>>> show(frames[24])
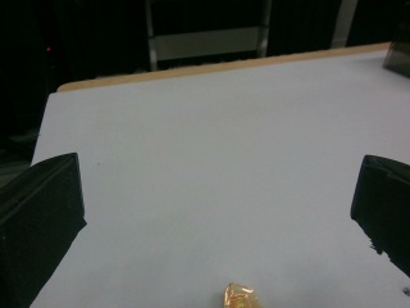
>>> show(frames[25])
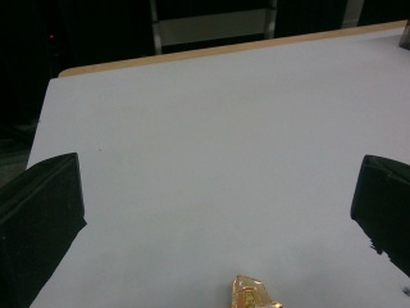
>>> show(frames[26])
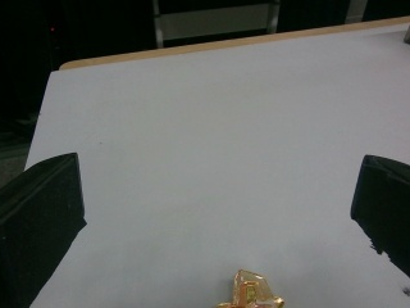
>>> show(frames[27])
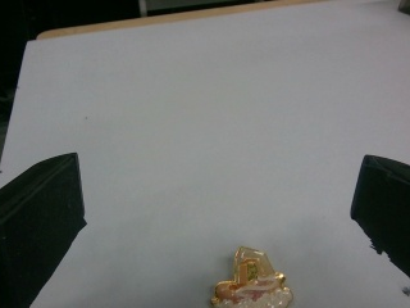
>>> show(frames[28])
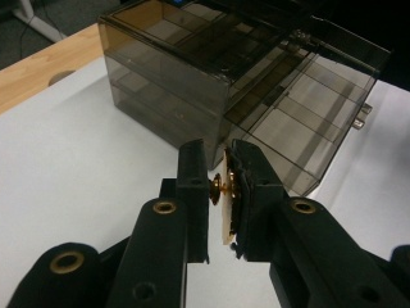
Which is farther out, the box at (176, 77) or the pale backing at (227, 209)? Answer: the box
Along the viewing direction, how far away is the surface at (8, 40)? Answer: approx. 138.8 cm
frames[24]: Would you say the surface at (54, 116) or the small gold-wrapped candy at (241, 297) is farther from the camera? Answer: the surface at (54, 116)
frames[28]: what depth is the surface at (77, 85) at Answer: approx. 31.7 cm
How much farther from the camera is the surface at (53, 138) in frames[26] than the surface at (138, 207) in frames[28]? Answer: 3.6 cm
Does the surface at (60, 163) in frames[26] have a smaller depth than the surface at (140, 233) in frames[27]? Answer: yes
